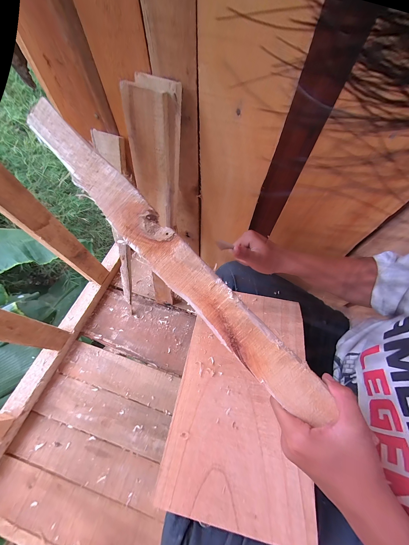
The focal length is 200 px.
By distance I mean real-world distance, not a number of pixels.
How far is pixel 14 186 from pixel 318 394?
0.54m

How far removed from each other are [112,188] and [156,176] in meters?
0.12

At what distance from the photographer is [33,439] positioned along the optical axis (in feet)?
1.54

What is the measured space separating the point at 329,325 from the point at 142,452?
524 millimetres

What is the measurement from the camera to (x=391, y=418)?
0.808 feet

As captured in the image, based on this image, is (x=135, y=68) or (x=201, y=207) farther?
(x=201, y=207)

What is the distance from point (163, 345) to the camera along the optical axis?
583 millimetres

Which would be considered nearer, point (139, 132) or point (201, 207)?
point (139, 132)

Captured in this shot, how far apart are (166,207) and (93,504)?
0.65 m

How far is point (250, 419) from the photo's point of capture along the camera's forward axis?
0.30 metres

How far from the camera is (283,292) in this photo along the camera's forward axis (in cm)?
44.6

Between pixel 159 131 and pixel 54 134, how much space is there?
12.5cm

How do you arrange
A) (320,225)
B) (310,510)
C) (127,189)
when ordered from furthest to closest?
(320,225) > (310,510) > (127,189)

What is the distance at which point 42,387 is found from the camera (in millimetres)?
507

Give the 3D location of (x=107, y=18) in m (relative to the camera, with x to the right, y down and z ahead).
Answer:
(-0.112, -0.292, 0.226)

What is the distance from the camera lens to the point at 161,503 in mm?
255

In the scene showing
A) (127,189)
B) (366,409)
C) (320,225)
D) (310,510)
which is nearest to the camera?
(127,189)

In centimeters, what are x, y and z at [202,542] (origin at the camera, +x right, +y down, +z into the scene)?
(-0.3, 34.0, 24.8)

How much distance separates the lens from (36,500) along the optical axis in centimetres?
42.2

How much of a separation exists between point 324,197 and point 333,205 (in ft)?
0.08

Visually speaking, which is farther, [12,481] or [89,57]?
[12,481]

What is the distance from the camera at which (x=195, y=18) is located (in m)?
0.21

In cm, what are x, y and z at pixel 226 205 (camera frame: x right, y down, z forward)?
(4.7, -14.1, 41.3)
